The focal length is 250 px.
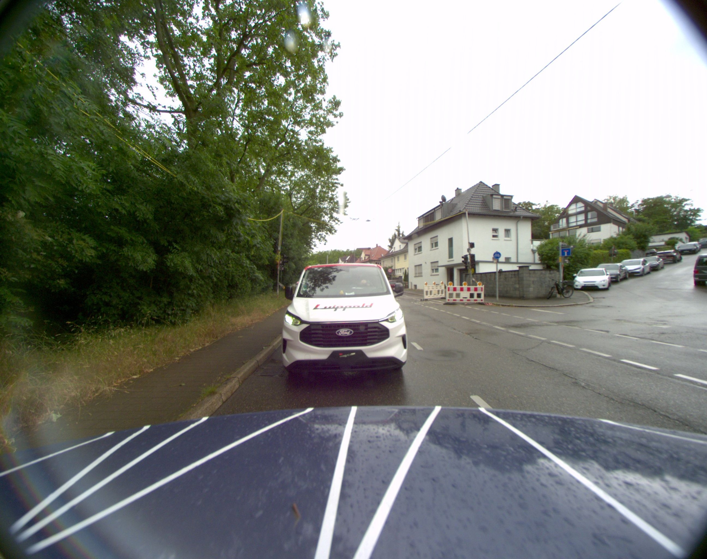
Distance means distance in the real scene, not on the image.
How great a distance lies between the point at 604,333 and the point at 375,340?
7.54 meters

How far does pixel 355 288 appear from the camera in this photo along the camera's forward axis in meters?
5.53

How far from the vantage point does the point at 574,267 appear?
2057 cm

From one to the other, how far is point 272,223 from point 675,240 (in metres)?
80.2

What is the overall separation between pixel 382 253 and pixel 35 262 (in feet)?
235

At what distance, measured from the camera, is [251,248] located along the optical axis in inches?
286

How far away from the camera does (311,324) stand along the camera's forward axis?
11.4 feet

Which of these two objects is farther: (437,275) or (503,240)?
(437,275)

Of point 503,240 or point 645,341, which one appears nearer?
point 645,341

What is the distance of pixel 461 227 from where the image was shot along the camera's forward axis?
2404cm

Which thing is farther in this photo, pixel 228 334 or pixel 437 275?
pixel 437 275

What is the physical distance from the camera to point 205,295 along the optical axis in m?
9.02

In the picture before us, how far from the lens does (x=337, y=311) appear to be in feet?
12.7

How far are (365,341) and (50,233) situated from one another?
619 cm

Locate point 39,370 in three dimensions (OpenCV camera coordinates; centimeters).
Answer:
(-456, 127, 359)

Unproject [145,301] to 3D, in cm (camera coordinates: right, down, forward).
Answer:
(-532, 49, 632)

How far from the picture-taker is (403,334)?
3777 millimetres

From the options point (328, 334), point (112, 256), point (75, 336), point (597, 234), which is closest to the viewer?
point (328, 334)

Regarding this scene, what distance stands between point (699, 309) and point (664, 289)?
8923 mm

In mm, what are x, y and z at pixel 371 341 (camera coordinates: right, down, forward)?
(231, 808, 3373)

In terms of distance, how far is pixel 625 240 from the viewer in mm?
32030

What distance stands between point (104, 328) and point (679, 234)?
311 feet

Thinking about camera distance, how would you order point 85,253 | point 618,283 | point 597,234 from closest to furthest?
1. point 85,253
2. point 618,283
3. point 597,234
